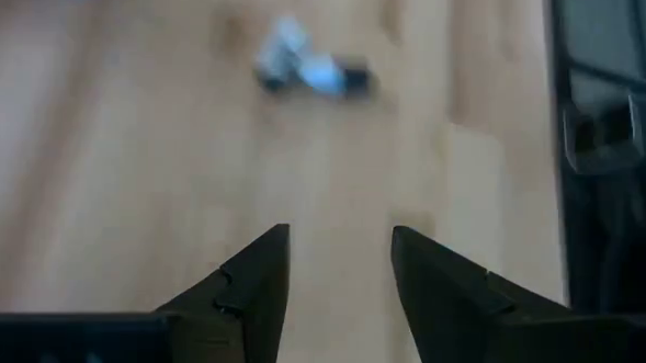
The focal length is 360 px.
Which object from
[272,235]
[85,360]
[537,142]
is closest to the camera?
[85,360]

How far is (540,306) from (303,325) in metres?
0.149

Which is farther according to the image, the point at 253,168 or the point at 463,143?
the point at 463,143

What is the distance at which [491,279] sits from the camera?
73 mm

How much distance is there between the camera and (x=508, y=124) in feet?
0.862

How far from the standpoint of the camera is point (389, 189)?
22.5cm

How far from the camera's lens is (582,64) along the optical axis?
30.0 cm

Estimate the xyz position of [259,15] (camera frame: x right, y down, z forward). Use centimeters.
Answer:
(-4.2, -10.9, 23.1)

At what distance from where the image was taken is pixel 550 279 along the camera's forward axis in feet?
0.783

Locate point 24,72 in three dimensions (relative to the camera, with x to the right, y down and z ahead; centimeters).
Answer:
(-16.1, -5.9, 18.6)

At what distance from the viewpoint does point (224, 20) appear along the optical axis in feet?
0.736

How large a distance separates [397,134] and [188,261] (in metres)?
0.150

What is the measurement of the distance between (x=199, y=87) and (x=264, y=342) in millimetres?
174

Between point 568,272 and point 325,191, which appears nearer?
point 325,191

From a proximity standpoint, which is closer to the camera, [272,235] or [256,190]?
[272,235]

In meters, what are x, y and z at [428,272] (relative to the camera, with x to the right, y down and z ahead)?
(0.024, 0.021, 0.082)

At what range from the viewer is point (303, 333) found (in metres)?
0.191

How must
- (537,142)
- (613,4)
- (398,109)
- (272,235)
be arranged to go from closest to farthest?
(272,235) < (398,109) < (537,142) < (613,4)

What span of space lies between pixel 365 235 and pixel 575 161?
6.82 inches

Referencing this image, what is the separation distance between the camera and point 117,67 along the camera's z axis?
7.86 inches

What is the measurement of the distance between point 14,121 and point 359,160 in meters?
0.189

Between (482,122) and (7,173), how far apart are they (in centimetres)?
28.8

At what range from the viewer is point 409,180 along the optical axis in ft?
0.755
